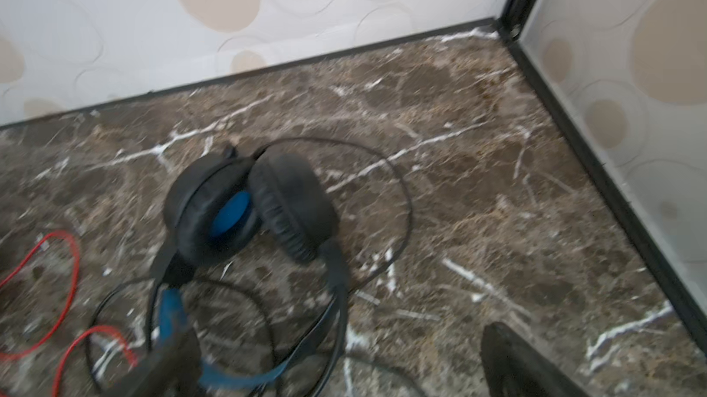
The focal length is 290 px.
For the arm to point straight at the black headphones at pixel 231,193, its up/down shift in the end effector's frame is 41 mm down.
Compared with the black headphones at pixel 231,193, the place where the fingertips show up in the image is lower.
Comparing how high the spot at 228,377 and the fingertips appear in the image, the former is lower.
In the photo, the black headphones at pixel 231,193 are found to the left of the gripper.
